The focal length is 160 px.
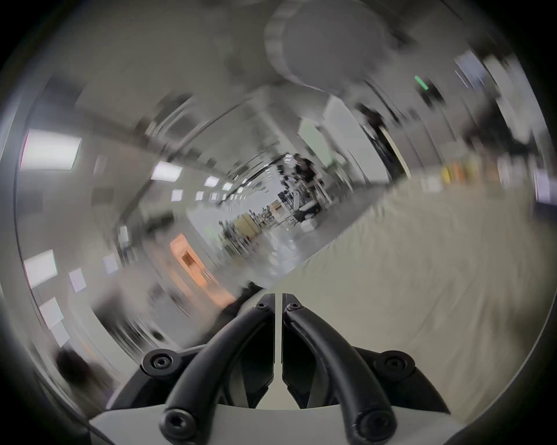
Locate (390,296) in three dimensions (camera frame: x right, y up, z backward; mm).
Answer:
(298, -195, -346)

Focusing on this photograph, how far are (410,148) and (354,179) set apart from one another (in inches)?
127.30

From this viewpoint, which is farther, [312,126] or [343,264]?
[312,126]

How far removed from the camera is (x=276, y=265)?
280.6 centimetres

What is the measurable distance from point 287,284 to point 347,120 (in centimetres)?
259.3

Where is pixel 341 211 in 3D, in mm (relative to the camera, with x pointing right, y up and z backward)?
(1044, 204, -2631)

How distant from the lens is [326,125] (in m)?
2.91

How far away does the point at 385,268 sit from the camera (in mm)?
442

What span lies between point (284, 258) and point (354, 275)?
231.9 centimetres

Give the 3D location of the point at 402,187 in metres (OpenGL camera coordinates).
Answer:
(0.667, 0.192, -0.720)

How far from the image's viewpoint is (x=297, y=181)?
4.09m

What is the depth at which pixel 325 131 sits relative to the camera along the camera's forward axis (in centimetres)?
320.2

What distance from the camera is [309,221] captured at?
313.6 centimetres

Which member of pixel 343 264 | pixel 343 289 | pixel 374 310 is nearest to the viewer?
pixel 374 310

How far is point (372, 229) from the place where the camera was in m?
0.68

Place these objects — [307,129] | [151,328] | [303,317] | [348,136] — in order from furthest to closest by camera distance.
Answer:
[307,129] > [348,136] > [151,328] > [303,317]

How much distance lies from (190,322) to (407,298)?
292.0cm

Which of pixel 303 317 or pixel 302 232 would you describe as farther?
pixel 302 232

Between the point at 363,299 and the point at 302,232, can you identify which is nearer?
the point at 363,299

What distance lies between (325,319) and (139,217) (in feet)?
25.80

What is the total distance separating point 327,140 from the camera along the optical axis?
352.3cm

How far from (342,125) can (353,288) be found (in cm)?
285.0

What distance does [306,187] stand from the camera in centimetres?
408.4
